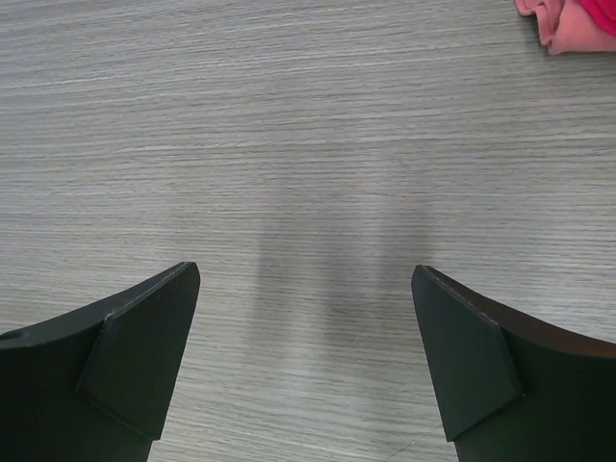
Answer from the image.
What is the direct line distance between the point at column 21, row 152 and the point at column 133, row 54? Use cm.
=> 10.9cm.
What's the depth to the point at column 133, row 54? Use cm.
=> 25.6cm.
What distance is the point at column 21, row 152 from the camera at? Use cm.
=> 26.9cm.
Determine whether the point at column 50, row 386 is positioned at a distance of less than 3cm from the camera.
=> No.
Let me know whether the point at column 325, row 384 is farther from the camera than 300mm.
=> No.
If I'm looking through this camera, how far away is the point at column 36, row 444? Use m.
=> 0.068m.
